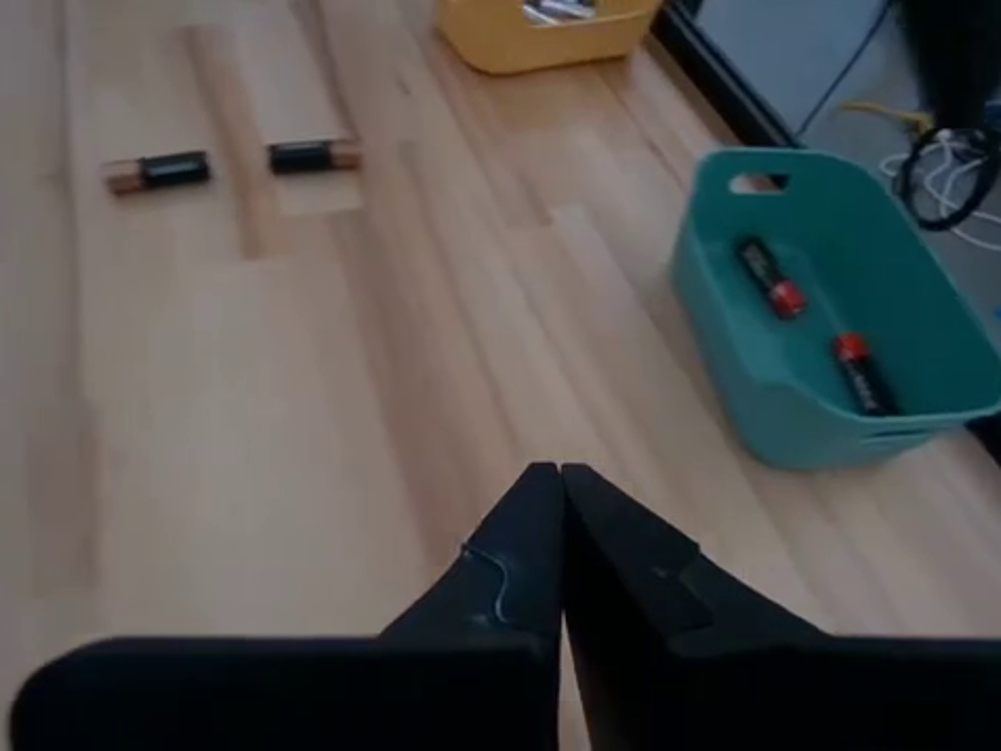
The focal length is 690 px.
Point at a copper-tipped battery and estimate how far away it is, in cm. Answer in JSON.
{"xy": [167, 171], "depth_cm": 33.1}
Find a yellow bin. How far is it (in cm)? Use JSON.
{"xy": [503, 45], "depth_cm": 41.9}
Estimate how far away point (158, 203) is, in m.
0.334
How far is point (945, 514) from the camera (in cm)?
30.2
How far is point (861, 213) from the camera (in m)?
0.341
